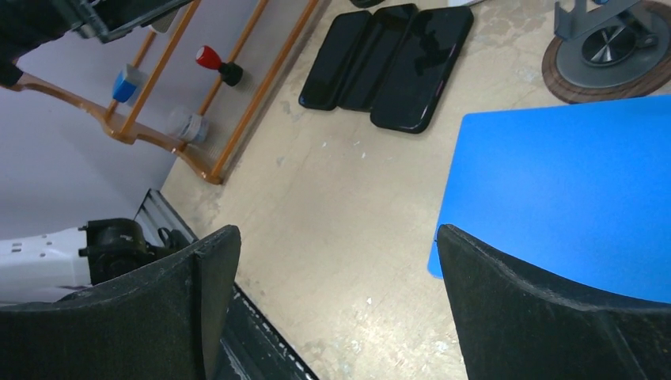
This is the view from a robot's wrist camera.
Query: In millimetres, what is the displacement from the camera's optical center to the phone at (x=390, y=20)? Use the axes x right, y down, z forward.
Result: (62, -224, 435)
Query: Relative to the point where the closed fingertips meet, find the position of the black glossy smartphone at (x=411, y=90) along the camera axes x right, y down, z forward. Give the answer in millimetres.
Result: (78, -131, 228)
